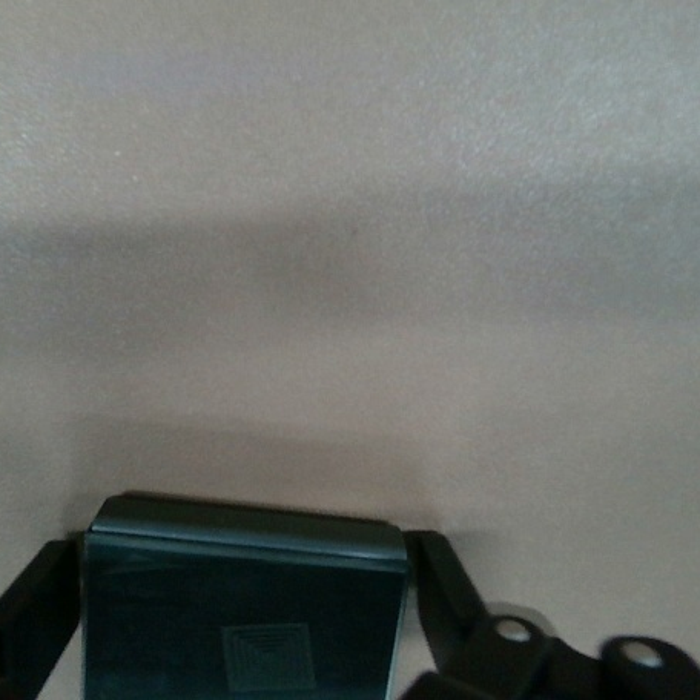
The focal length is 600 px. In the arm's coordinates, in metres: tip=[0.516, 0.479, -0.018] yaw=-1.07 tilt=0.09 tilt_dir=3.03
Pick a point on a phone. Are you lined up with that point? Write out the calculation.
Phone: at (244, 614)
Spot straight below the gripper: (248, 550)
Error right in the picture ≈ 0.003 m
Error up in the picture ≈ 0.005 m (measured parallel to the ground, though from here the point appears below the landing spot)
Picture right, in the arm's axes = (cos(yaw), sin(yaw)) = (cos(-1.07), sin(-1.07)) = (0.480, -0.877)
Picture up, in the arm's axes = (-sin(yaw), cos(yaw)) = (0.877, 0.480)
Move = error right × picture right + error up × picture up = 0.003 × (0.480, -0.877) + 0.005 × (0.877, 0.480) = (0.006, 0.000) m
New position = tip + move = (0.516, 0.479) + (0.006, 0.000) = (0.522, 0.479) m
Distance to move = √(0.006² + 0.000²) = 0.006 m
Lined up (within 0.02 m)? 0.006 < 0.02, so yes
